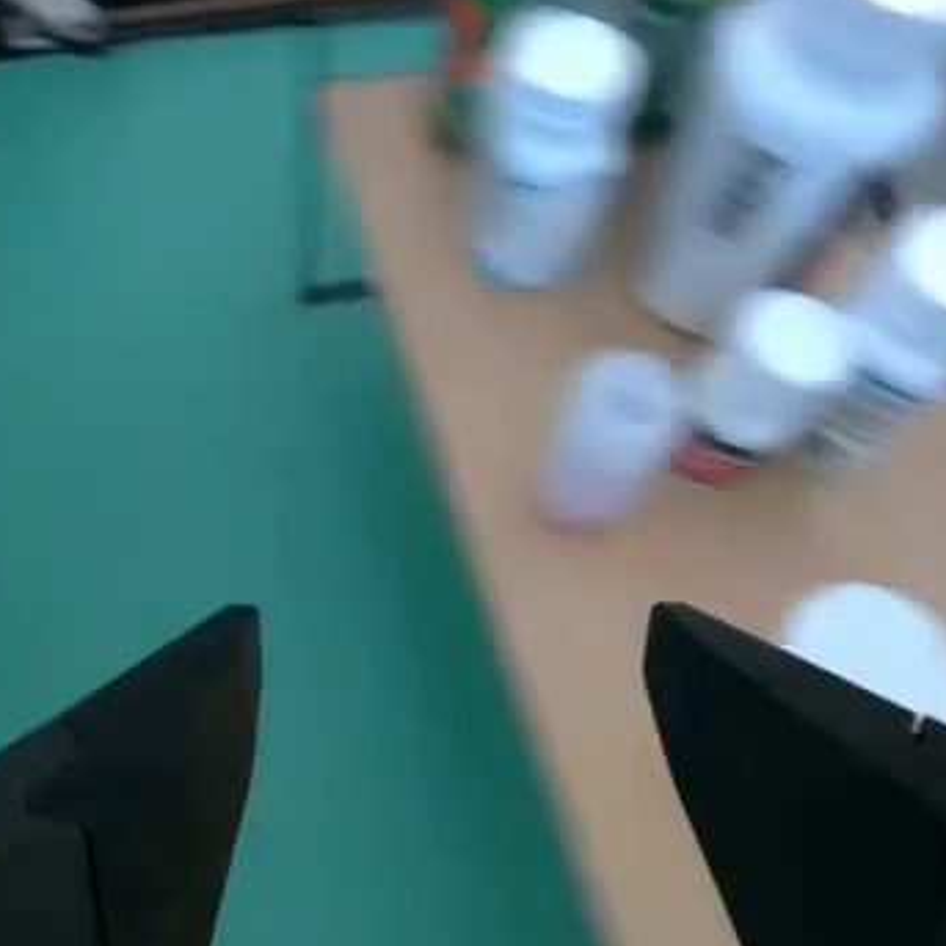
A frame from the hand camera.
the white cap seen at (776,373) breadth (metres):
0.033
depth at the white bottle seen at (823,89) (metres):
0.238
